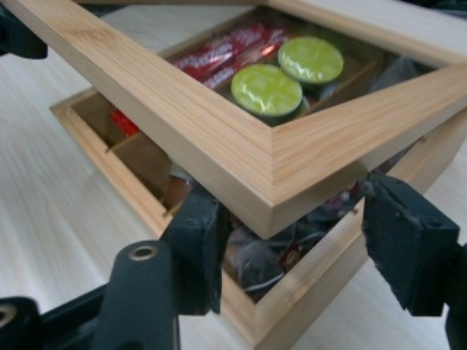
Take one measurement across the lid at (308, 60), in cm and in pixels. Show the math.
Real size ≈ 5.2 cm
Edge pixels: (279, 60), (342, 60)
Size in the image = 342 - 279 = 63 px
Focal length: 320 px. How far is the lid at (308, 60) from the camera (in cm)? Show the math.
Distance from the camera = focal length · real size / size in the image = 320 · 5.2 / 63 = 26.4 cm
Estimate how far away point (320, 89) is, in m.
0.248
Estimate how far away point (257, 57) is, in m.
0.258
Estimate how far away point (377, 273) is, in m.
0.216
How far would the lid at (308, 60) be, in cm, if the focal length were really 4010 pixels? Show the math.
Distance from the camera = focal length · real size / size in the image = 4010 · 5.2 / 63 = 331.0 cm
